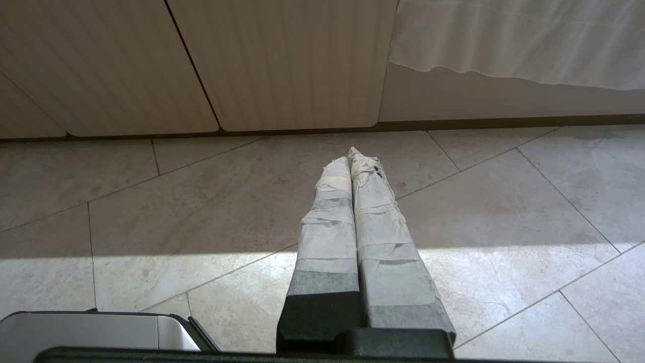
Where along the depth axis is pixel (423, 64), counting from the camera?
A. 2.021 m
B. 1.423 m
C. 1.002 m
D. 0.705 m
D
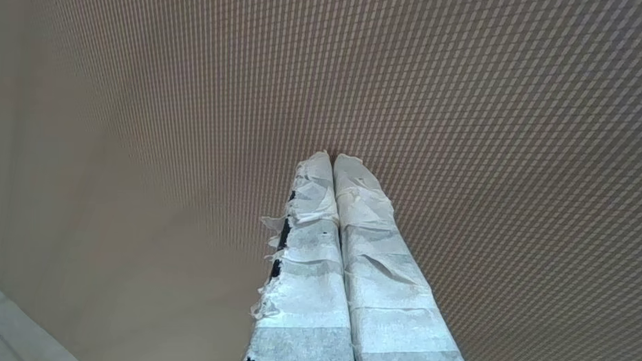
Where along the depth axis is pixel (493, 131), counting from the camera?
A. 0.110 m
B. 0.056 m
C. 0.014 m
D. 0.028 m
A
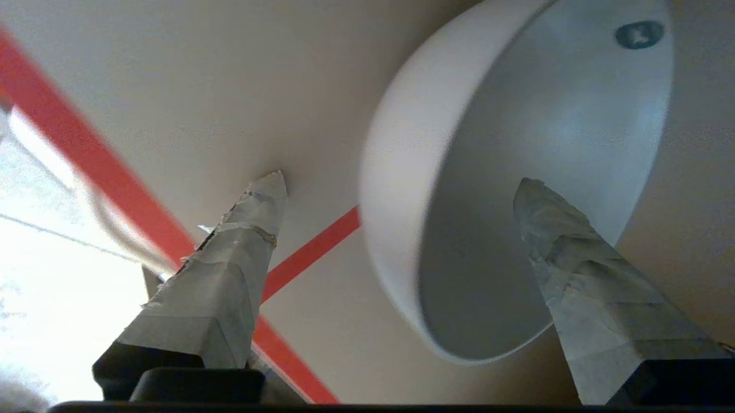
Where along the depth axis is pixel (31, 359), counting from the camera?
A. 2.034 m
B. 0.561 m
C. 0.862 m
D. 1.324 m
B
